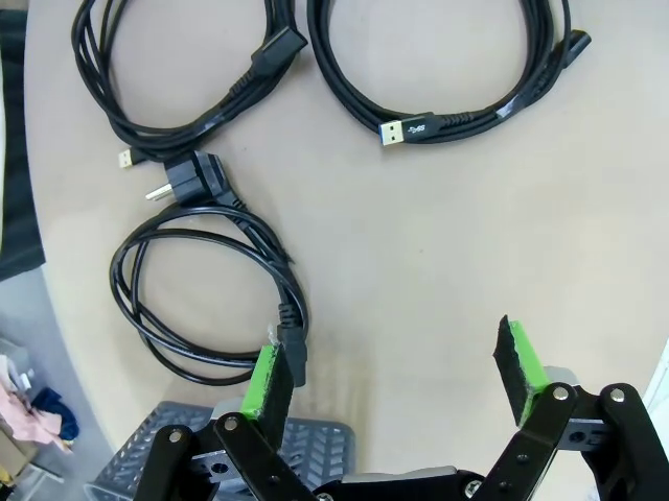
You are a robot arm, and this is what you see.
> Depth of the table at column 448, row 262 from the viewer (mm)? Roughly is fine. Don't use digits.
two hundred fifty-four millimetres
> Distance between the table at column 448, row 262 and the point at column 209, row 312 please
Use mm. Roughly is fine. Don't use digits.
one hundred eighty-six millimetres
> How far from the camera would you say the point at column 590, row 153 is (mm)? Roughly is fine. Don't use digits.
two hundred fifteen millimetres
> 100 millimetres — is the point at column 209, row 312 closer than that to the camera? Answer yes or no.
no
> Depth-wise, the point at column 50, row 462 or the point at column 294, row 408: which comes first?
the point at column 294, row 408
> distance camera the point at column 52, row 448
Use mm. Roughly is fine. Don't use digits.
two thousand ninety-seven millimetres
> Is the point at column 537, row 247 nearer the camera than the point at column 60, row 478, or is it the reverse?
the point at column 537, row 247
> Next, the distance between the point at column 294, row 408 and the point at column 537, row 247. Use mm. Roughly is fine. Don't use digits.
two hundred thirty-eight millimetres
